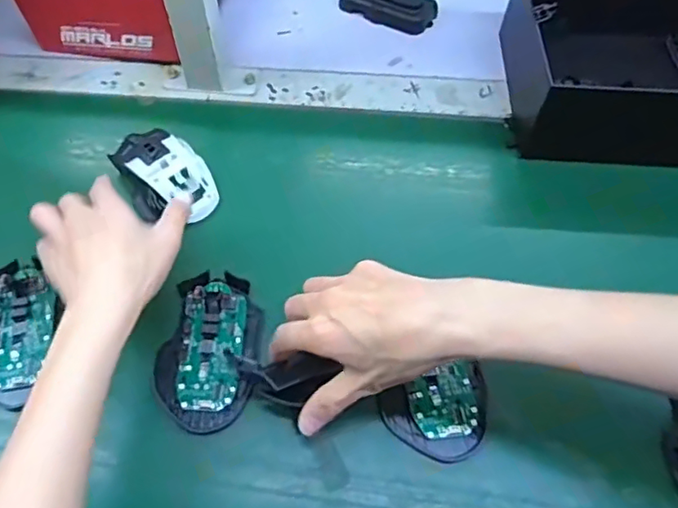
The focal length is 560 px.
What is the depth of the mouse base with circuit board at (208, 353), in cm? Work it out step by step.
Edge pixels: (226, 271), (190, 433)
Actual span ≈ 12.4 cm
Span in the image = √((226 - 190)² + (433 - 271)²) = 166 px
Distance from the camera = focal length · actual span / span in the image = 560 · 12.4 / 166 = 41.8 cm
